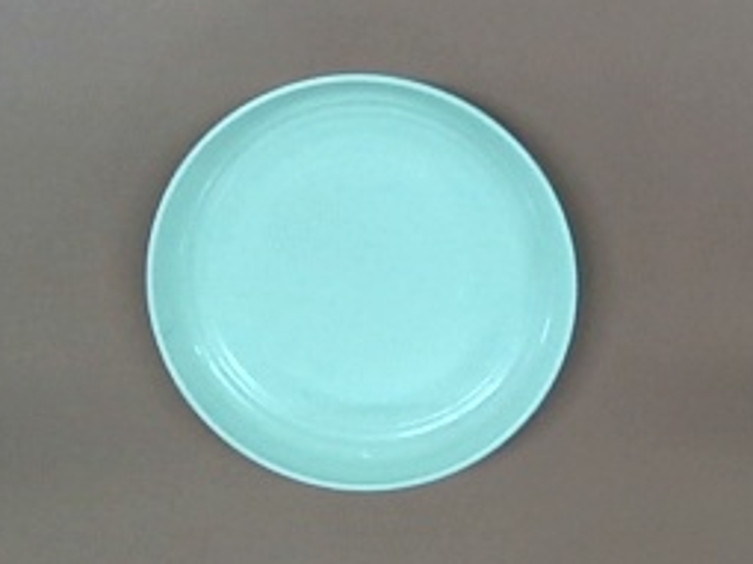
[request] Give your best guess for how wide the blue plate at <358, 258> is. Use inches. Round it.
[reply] 8 inches.
